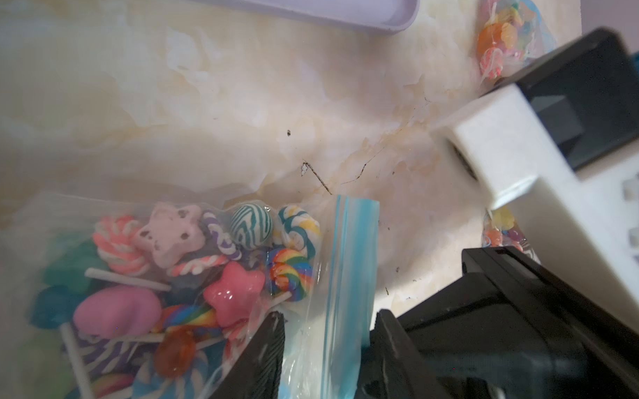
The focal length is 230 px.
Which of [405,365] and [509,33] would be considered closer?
[405,365]

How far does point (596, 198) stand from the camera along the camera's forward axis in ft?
0.200

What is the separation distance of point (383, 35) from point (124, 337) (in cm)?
20.8

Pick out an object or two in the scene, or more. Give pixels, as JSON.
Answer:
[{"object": "candies", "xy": [192, 268]}]

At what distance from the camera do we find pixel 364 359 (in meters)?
0.102

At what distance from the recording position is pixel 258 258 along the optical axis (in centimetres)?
10.9

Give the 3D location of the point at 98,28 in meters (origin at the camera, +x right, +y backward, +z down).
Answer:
(-0.088, -0.094, -0.064)

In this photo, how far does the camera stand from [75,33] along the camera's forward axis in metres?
0.091

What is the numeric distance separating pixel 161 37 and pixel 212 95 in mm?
29

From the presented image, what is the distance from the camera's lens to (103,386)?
81 millimetres

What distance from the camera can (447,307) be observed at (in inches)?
4.05

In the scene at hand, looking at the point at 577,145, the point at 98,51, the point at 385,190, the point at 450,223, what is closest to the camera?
the point at 577,145

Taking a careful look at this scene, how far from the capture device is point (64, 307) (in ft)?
0.263

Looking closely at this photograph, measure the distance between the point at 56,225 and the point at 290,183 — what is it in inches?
3.72

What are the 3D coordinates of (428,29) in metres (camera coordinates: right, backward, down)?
(0.090, -0.188, -0.131)

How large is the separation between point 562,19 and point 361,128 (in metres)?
0.423

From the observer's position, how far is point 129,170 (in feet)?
0.328

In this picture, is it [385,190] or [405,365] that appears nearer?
[405,365]
